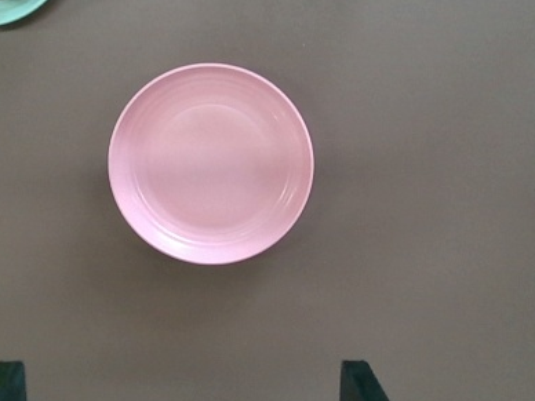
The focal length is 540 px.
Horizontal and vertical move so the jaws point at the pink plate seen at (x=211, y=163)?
Jog 0.3 cm to the right and 3.7 cm up.

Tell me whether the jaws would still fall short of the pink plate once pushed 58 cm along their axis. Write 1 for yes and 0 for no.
0

